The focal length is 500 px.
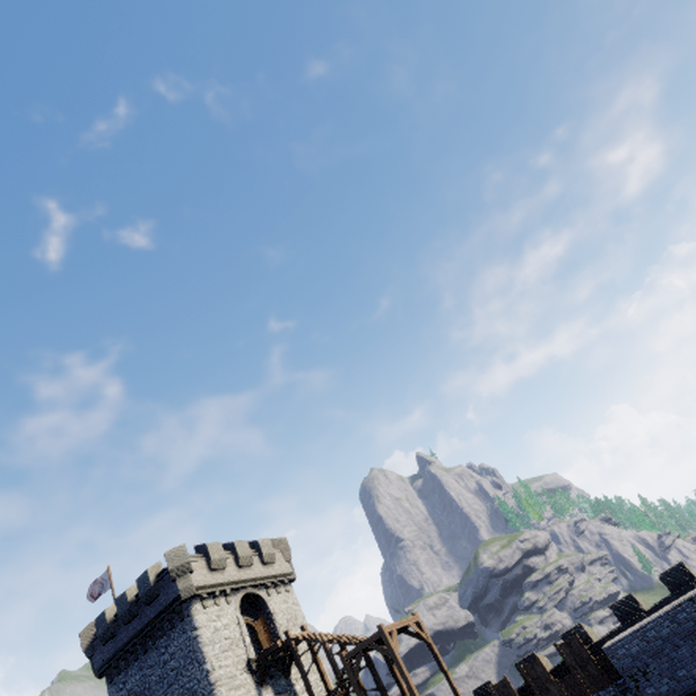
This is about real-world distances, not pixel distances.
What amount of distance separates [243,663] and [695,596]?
2485cm

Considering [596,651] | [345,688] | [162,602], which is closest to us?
[596,651]

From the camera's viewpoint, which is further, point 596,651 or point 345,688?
point 345,688

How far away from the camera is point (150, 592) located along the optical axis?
32.3 meters

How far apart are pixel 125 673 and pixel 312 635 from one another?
1291 centimetres

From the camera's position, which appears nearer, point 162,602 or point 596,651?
point 596,651

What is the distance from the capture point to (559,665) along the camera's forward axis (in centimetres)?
2589

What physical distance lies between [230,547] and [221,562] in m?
2.15

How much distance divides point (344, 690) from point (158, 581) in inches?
530

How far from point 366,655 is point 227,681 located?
8.37 meters

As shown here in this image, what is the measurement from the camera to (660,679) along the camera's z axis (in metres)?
20.5

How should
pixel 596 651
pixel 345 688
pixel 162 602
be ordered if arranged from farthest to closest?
pixel 162 602, pixel 345 688, pixel 596 651

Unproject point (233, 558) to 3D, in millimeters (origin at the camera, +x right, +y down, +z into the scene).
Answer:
(-8291, 14904, 35918)

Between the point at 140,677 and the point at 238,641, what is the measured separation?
6.82 metres

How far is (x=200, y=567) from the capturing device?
1307 inches

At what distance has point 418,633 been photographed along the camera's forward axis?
28.8 m

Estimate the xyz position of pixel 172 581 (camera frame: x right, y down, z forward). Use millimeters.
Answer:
(-11257, 14734, 31817)

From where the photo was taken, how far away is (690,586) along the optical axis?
23934 millimetres

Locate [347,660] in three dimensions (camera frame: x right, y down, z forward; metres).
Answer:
(-0.15, 16.77, 27.28)

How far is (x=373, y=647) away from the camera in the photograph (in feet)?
87.5

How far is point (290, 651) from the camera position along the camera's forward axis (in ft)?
109

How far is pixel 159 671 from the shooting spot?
31.4 meters
